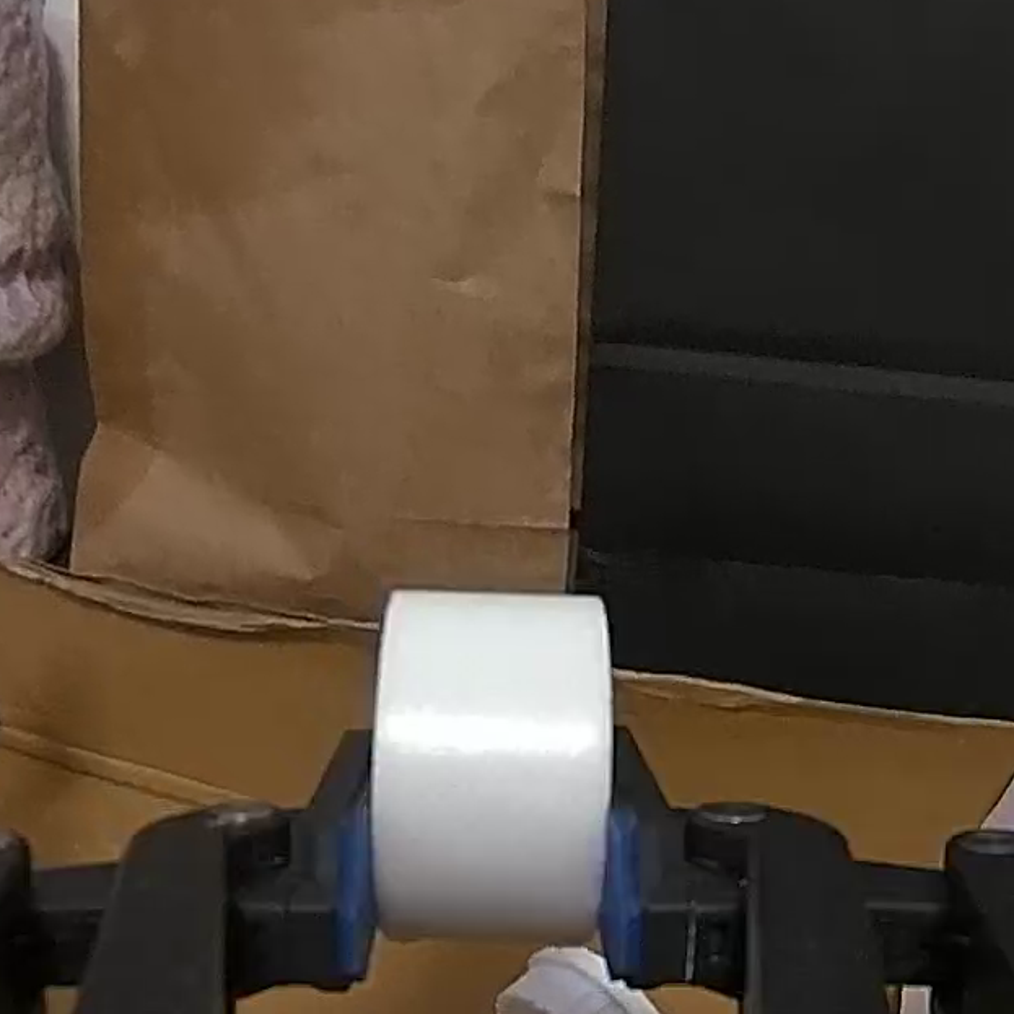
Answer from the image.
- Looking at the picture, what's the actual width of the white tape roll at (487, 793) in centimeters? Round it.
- roughly 2 cm
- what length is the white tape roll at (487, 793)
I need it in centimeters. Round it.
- roughly 4 cm
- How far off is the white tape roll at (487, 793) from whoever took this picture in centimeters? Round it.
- roughly 11 cm
